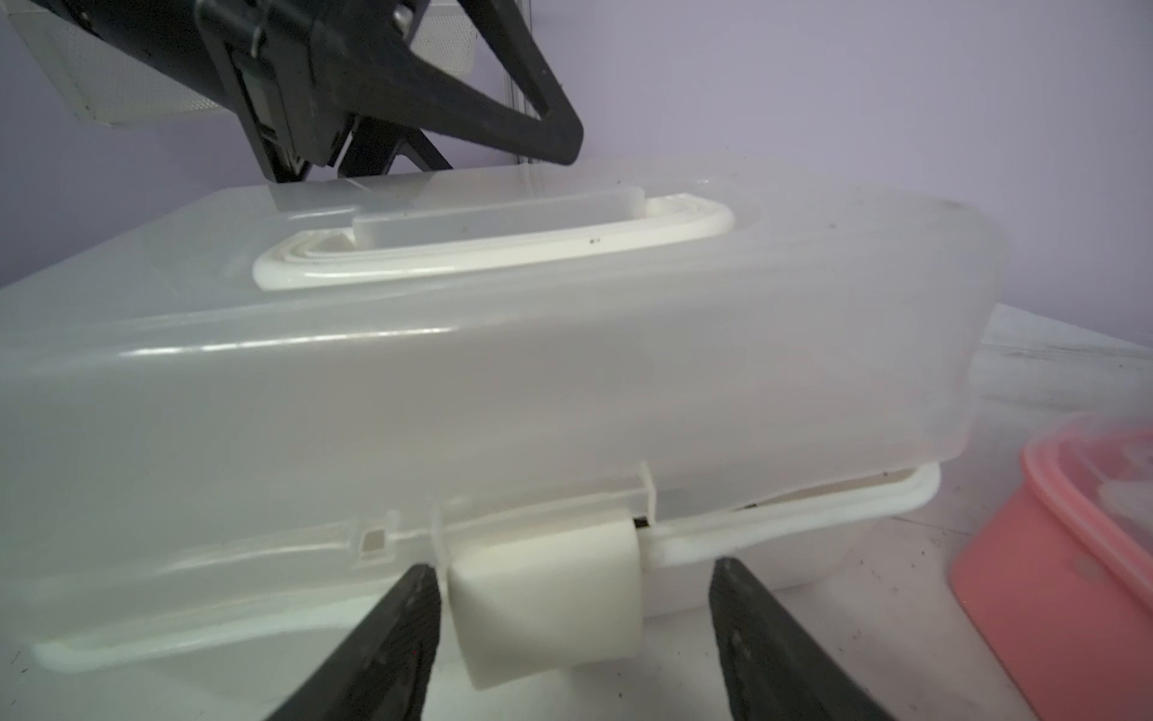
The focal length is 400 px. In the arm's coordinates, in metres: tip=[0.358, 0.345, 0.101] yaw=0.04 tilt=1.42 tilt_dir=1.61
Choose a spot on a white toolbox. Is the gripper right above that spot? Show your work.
White toolbox: pixel (334, 379)
Going straight down, the gripper lands at: (574, 588)
Error right in the image ≈ -0.046 m
Error up in the image ≈ 0.011 m
Image right, in the arm's axes = (cos(yaw), sin(yaw)) = (cos(0.04), sin(0.04)) = (0.999, 0.040)
Image up, in the arm's axes = (-sin(yaw), cos(yaw)) = (-0.040, 0.999)
Move = error right * image right + error up * image up = -0.046 * (0.999, 0.040) + 0.011 * (-0.040, 0.999) = (-0.046, 0.009) m
New position = tip + move = (0.358, 0.345) + (-0.046, 0.009) = (0.312, 0.354) m
Length of the move = sqrt((-0.046)^2 + 0.009^2) = 0.047 m
Lined up (within 0.02 m)? 0.047 >= 0.02, so no
